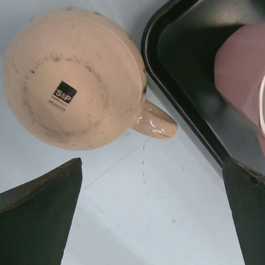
end effector tip to the tray at pixel column 184, row 50 distance: 12.7 cm
